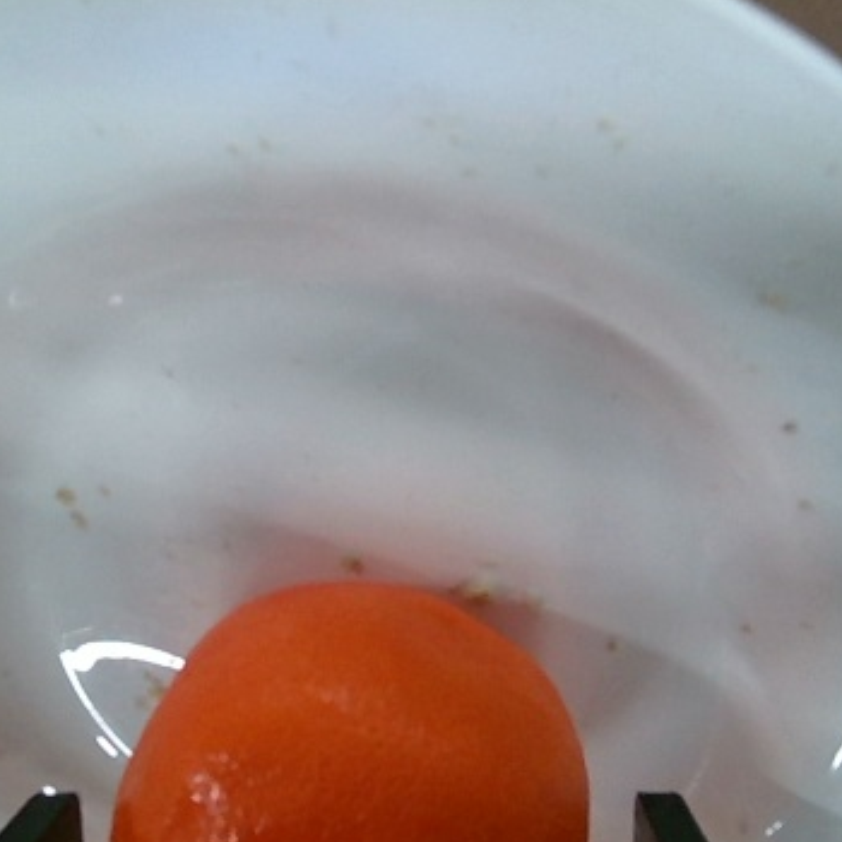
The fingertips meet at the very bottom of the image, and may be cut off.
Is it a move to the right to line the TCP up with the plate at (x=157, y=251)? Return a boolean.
False
